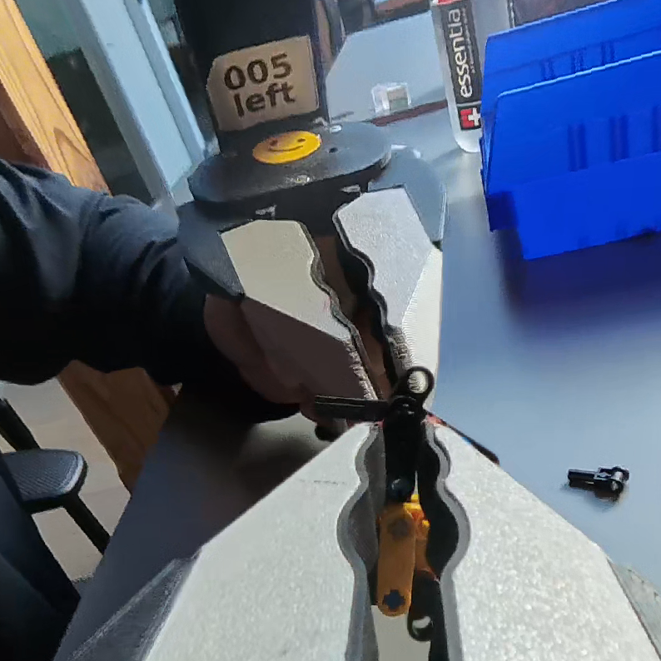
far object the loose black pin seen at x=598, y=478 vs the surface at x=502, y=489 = The loose black pin seen at x=598, y=478
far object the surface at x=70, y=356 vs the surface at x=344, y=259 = The surface at x=70, y=356
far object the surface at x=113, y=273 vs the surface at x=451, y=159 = The surface at x=451, y=159
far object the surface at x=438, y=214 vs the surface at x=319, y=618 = The surface at x=438, y=214
